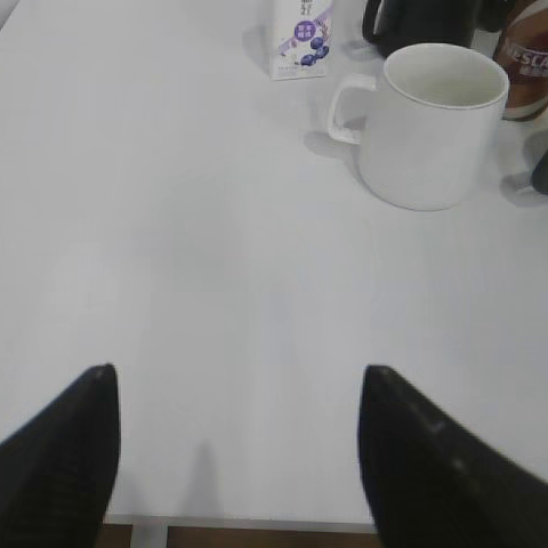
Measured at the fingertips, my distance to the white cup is 368 mm.
